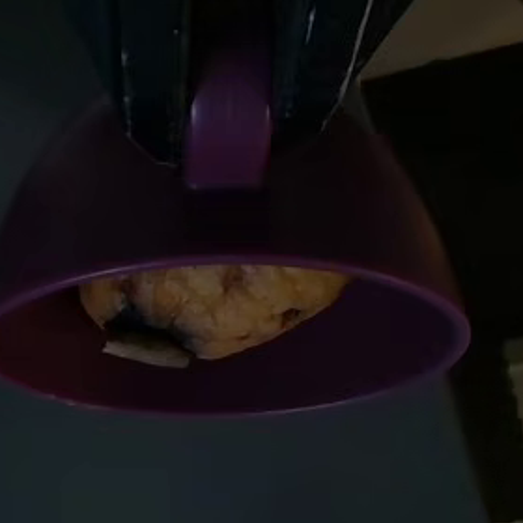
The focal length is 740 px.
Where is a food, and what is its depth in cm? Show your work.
Position in the image: (165, 316)
Opposite edges: (99, 326), (336, 298)
Size in the image = √((336 - 99)² + (326 - 298)²) = 239 px
True size ≈ 5.4 cm
Distance = focal length × true size / size in the image = 740 × 5.4 / 239 = 16.7 cm
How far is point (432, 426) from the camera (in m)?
0.358
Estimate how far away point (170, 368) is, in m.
0.186
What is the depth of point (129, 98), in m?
0.088
